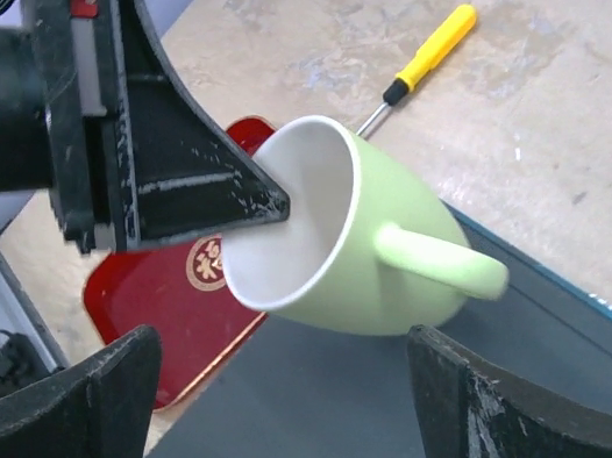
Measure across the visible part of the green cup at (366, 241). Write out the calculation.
Actual span ~ 7.3 cm
Endpoints: (312, 324), (412, 172)
Apparent span = sqrt((412 - 312)**2 + (324 - 172)**2) = 182 px
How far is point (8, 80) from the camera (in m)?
0.16
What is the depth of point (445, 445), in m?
0.12
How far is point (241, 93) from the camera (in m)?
0.50
